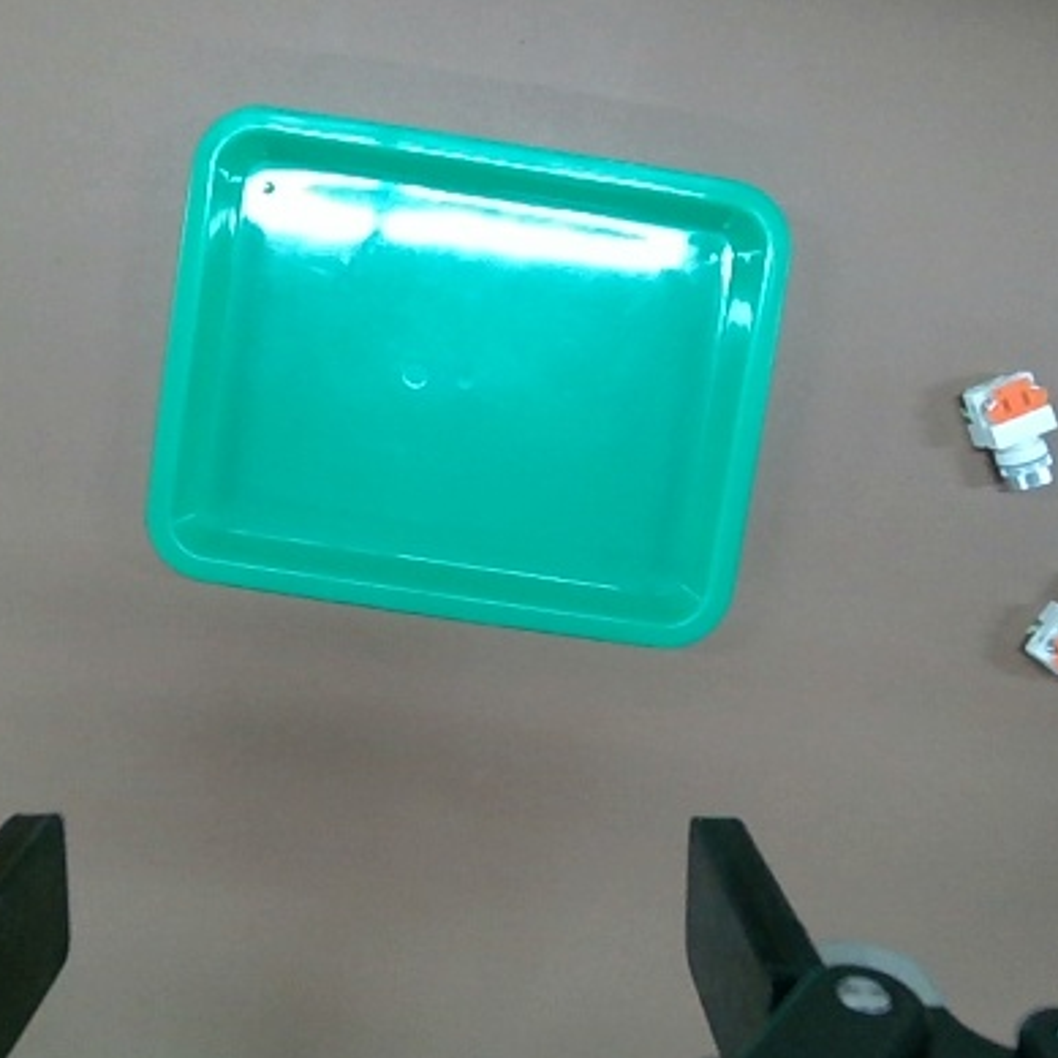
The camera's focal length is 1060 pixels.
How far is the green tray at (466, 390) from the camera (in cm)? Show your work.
Real span ~ 32.6 cm
Edges: (173, 334), (759, 424)
Span in pixels = sqrt((759 - 173)**2 + (424 - 334)**2) = 593 px
Depth = focal length * real span / span in pixels = 1060 * 32.6 / 593 = 58.3 cm
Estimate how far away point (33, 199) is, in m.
0.598
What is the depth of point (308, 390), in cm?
60.7
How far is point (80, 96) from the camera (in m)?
0.593
